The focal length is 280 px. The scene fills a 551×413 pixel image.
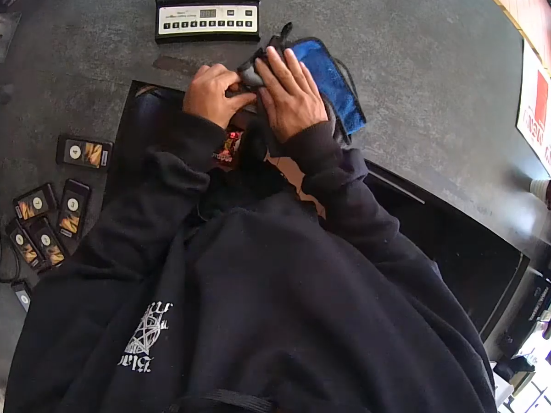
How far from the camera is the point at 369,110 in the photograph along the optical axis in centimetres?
42.1

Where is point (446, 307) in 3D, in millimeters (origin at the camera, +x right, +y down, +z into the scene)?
(186, 103, 246)

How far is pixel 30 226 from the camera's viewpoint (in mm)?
346

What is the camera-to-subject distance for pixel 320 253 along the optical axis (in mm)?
252

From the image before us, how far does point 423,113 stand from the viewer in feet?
1.439

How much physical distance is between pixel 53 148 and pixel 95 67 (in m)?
0.145

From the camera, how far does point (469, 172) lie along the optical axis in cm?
49.1

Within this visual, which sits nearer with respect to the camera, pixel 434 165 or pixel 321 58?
pixel 321 58

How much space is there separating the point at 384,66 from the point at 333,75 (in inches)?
4.27

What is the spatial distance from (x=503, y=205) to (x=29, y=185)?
1017mm

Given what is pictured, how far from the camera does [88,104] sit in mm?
334

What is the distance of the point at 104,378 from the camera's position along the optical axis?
0.465 feet

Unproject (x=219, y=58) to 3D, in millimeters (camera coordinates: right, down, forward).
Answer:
(-74, -213, 357)

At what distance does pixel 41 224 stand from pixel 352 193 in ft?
1.608

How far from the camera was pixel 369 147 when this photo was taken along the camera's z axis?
1.439 ft

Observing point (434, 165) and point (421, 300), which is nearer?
point (421, 300)

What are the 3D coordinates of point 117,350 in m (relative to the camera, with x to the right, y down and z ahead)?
(-0.119, 0.110, 0.170)

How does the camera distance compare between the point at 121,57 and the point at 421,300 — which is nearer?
the point at 421,300

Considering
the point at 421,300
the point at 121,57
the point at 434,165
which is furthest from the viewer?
the point at 434,165

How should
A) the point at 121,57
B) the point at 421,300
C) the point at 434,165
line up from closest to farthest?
1. the point at 421,300
2. the point at 121,57
3. the point at 434,165

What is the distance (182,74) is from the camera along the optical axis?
13.99 inches

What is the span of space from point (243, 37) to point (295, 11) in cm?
9.6

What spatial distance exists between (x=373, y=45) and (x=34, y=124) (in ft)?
1.860
